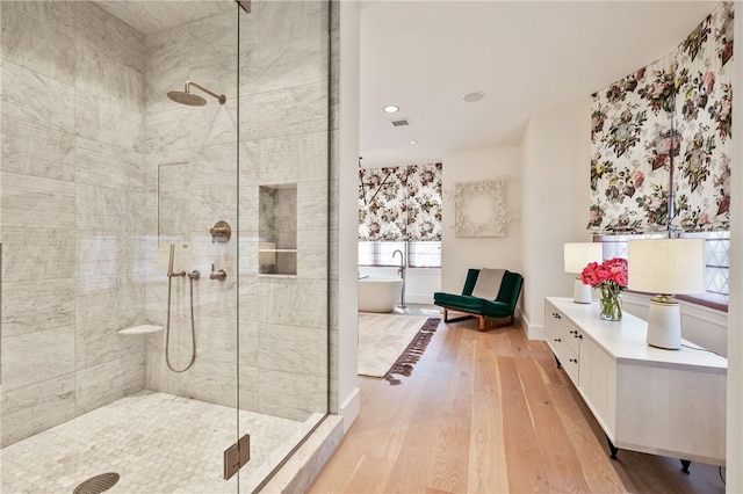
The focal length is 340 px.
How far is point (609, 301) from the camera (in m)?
2.264
